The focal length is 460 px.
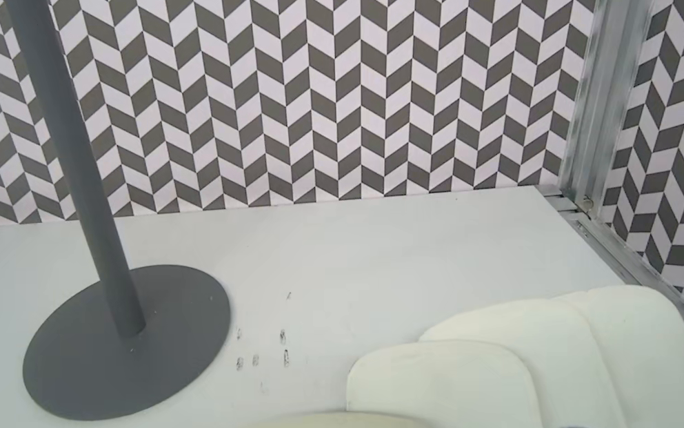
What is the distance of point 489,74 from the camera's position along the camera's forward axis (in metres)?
0.534

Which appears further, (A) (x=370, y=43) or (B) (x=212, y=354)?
(A) (x=370, y=43)

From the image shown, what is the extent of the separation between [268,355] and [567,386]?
0.192 meters

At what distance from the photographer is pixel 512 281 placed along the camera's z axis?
0.455 metres

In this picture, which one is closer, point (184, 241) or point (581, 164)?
point (184, 241)

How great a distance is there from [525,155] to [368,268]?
275 millimetres

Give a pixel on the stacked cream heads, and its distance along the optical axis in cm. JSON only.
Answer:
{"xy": [528, 389], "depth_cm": 27.8}

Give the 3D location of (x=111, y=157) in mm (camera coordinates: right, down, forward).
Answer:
(-277, -63, 519)

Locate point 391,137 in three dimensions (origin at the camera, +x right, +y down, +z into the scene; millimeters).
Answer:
(55, -85, 557)

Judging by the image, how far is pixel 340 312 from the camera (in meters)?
0.397

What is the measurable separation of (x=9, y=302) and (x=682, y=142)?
2.156 ft

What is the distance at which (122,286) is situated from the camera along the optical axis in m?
0.340

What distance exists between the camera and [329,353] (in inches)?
14.15

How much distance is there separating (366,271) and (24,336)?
0.319 m

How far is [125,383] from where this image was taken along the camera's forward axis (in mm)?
337

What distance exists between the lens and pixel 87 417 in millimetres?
322

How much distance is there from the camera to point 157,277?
417 millimetres

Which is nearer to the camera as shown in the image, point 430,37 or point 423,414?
point 423,414
